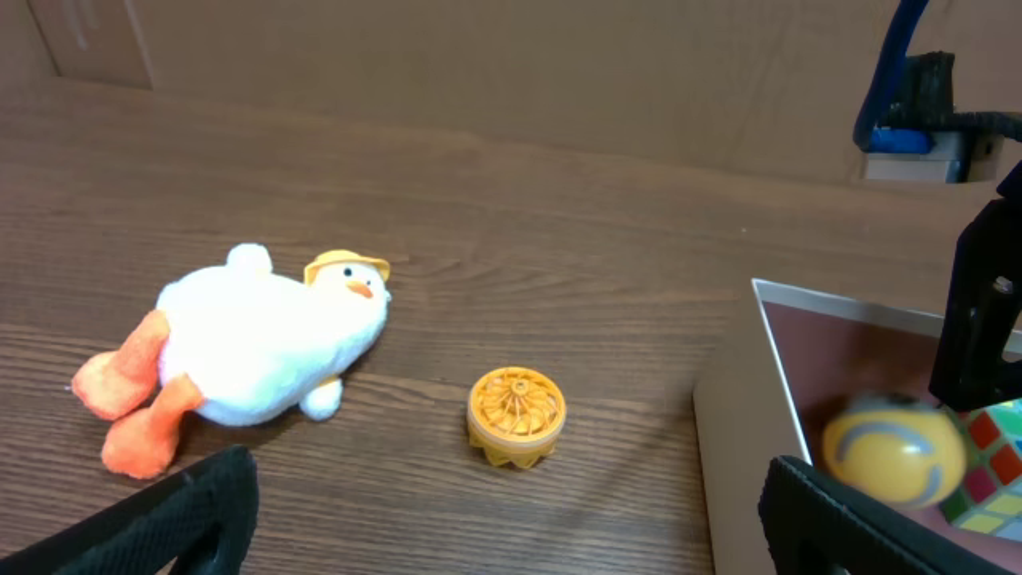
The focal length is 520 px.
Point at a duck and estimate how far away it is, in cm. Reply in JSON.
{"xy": [249, 337], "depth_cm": 23.6}
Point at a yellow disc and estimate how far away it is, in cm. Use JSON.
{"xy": [516, 400], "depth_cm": 27.5}
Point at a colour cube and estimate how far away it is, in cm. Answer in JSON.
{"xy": [981, 508], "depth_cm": 25.7}
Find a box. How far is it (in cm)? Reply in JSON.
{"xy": [818, 345], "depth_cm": 28.3}
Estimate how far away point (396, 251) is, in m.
0.405
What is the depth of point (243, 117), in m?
0.559
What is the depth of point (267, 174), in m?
0.473
